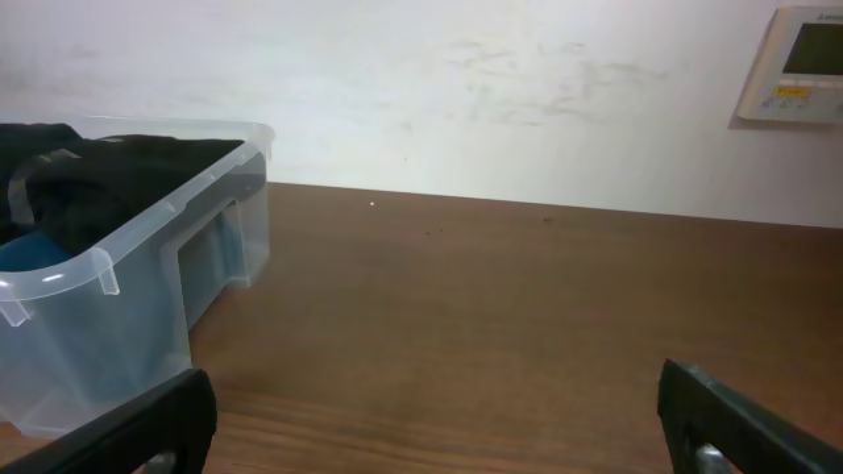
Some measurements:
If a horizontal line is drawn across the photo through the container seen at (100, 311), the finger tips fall below it.
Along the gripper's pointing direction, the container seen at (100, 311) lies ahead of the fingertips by 121 mm.
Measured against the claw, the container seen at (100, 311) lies left.
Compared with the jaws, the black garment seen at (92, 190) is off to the left.
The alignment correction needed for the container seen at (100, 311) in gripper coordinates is 175 mm to the left and 64 mm down.
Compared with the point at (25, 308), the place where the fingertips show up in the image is lower.
